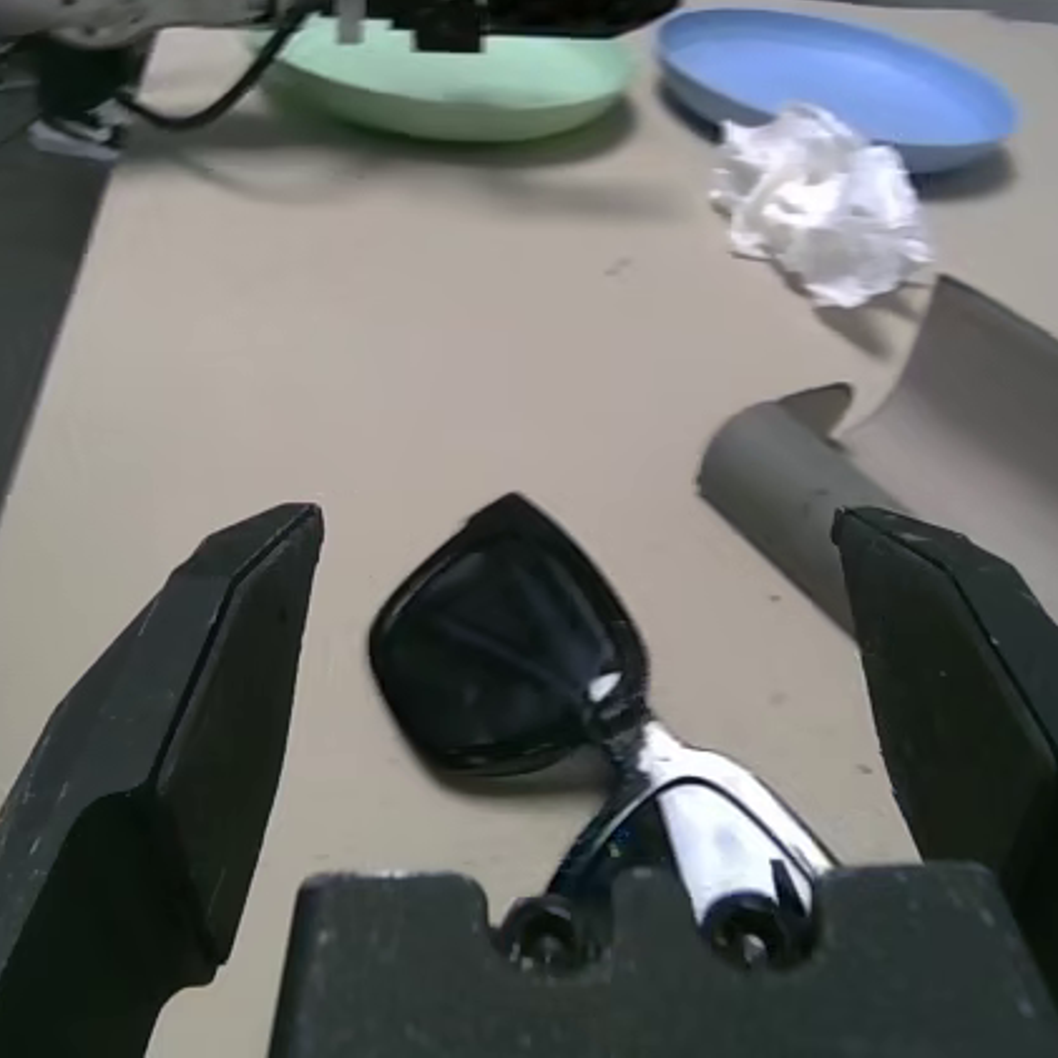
the white tissue width, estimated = 67 mm
depth to the blue plate = 561 mm
